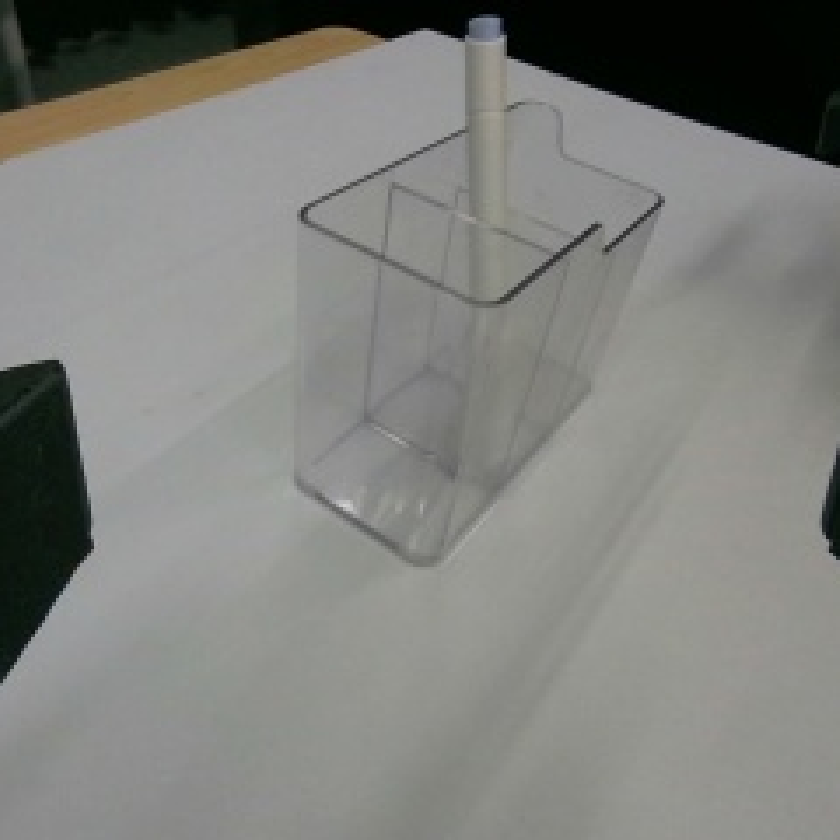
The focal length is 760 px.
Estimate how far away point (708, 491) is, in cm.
28.6
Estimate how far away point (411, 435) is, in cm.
21.9
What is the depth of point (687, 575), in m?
0.26
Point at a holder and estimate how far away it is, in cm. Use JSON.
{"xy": [463, 358], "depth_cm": 19.1}
